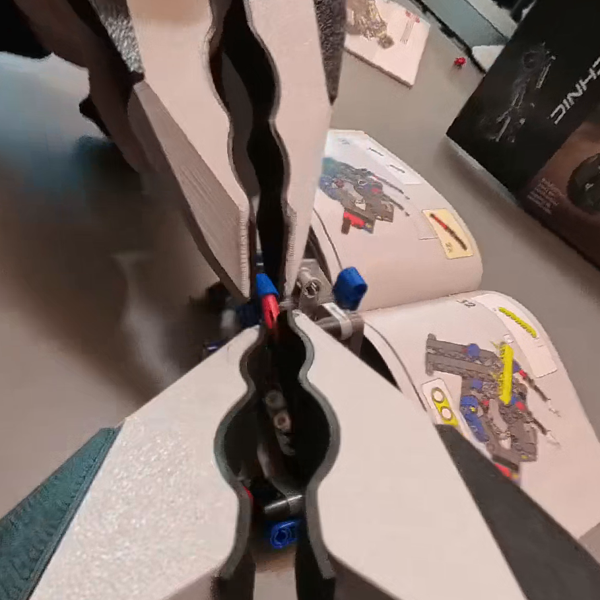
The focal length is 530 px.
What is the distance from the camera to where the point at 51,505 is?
7.3 centimetres

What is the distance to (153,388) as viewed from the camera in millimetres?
186

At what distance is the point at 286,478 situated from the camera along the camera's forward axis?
150mm

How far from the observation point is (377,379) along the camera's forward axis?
106 millimetres

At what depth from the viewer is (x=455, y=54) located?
0.532 metres

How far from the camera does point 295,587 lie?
6.27 inches

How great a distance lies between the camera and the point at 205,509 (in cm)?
7.3

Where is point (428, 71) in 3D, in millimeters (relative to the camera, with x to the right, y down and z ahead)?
(104, -180, 479)

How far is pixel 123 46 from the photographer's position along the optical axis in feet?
0.491

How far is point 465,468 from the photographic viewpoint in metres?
0.084
